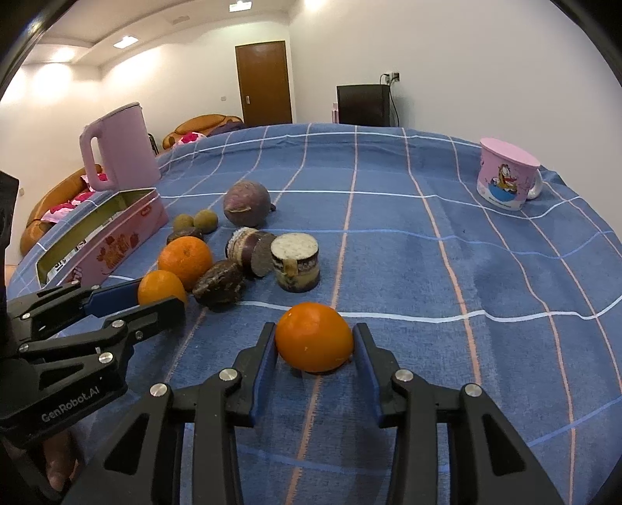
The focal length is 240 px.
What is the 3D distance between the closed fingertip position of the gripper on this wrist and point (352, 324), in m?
0.026

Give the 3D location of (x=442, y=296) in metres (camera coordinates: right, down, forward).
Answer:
(0.090, 0.020, 0.149)

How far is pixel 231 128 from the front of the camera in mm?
2955

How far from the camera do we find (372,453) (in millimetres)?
82

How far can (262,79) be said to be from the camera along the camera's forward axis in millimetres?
3154

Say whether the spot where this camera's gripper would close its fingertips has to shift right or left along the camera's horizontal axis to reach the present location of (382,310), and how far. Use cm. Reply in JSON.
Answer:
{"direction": "right", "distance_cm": 4.3}

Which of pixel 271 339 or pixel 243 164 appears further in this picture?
pixel 243 164

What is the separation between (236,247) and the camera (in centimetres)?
16.7

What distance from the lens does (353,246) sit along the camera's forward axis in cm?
19.9

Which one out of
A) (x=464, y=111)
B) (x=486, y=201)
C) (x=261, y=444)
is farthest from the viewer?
(x=464, y=111)

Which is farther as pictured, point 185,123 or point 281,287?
point 185,123

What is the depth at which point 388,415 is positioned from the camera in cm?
6.1

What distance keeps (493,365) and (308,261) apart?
0.447ft

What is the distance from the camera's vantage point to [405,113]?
128.1 cm

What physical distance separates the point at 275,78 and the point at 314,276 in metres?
4.594

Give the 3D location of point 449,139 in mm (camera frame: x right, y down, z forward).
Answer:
(244, -230, 333)

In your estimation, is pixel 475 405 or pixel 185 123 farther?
pixel 185 123

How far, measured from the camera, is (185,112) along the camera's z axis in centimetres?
303.7

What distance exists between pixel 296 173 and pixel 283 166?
0.044m

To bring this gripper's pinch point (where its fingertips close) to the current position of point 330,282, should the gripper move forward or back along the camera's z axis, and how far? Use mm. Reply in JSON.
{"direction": "forward", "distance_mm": 41}

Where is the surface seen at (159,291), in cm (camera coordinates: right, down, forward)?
(-9.7, 1.5, 12.7)

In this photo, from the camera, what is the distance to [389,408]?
6.3cm

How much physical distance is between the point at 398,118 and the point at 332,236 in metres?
1.645

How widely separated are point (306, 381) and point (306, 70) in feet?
12.690

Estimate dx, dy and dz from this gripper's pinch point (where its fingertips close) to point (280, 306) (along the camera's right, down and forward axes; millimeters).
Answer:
(-24, -10, 28)

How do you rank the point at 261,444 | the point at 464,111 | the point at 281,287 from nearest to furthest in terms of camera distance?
the point at 261,444 → the point at 281,287 → the point at 464,111

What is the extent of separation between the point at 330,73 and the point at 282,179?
2695mm
